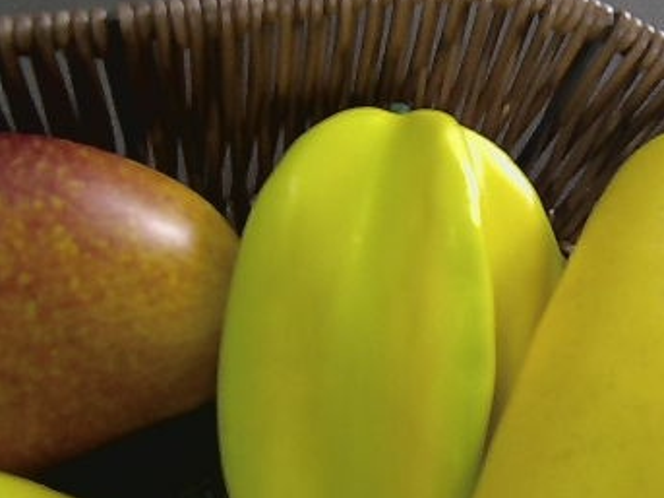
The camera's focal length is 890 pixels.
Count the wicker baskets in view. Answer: There is one wicker basket.
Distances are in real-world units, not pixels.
How far is pixel 403,283 located from pixel 469,309? Answer: 0.01 m
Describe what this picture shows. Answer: A close-up of a brown wicker basket holding a reddish mango, a ridged yellow-green fruit and other yellow fruit.
What's the depth to the ridged yellow-green fruit at 364,394? Answer: 0.13 m
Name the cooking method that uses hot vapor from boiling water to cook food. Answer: Steaming
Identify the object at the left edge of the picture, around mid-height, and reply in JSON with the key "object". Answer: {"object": "mango"}
